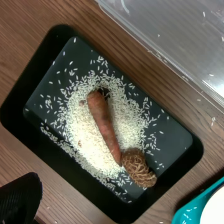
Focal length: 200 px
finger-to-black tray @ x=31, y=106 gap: 30.6 centimeters
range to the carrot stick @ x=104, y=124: 30.2 centimeters
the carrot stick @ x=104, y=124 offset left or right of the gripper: left by 5.0 centimeters
